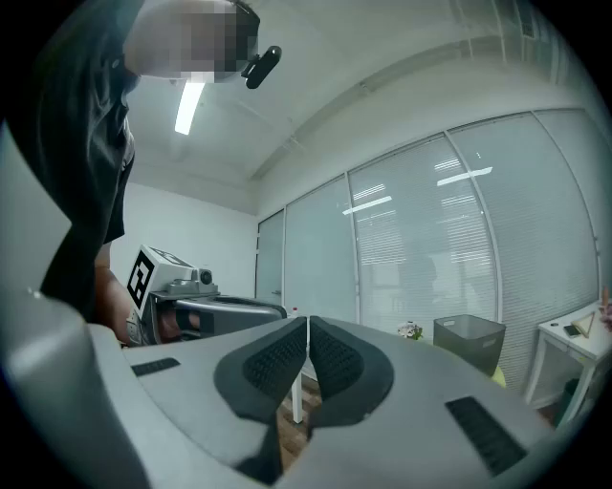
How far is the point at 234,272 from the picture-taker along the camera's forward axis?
7.905 feet

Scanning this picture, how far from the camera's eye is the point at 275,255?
2265 millimetres

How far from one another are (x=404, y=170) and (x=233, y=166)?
3074 mm

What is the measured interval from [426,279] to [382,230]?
53.2 centimetres

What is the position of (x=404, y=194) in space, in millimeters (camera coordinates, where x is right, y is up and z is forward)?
(829, 443, 1073)

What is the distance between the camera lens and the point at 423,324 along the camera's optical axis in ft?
2.693

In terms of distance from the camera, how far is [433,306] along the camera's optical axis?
0.799 m

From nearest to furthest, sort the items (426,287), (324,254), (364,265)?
(426,287) → (364,265) → (324,254)

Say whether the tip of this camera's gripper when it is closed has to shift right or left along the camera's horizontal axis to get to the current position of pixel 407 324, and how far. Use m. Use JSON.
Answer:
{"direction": "right", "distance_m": 0.671}

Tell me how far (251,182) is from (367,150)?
2.535m

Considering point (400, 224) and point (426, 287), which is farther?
point (400, 224)

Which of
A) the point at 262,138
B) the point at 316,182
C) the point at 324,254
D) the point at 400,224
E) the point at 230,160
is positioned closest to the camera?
the point at 400,224

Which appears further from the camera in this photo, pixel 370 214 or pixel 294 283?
pixel 294 283

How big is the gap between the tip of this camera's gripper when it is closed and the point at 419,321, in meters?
1.229

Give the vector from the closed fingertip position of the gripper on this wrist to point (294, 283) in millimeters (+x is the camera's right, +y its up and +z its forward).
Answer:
(-169, -435, 1734)

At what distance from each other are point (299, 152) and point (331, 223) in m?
1.534

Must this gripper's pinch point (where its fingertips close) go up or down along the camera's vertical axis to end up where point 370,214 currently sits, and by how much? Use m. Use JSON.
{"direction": "up", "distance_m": 0.347}

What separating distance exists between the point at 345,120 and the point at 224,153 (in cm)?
223.3

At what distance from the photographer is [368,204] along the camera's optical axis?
130.2 centimetres

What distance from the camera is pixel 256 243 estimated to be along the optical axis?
2.821 meters

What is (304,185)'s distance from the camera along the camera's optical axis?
2.002 meters

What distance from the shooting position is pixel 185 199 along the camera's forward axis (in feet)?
6.438

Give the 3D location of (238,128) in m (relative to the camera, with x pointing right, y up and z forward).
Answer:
(-1.130, 1.926, 1.853)

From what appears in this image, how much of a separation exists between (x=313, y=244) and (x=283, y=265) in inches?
23.98

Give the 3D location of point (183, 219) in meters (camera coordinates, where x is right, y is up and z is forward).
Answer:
(-2.019, 0.432, 1.905)

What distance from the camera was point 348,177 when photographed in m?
1.498

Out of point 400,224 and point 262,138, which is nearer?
point 400,224
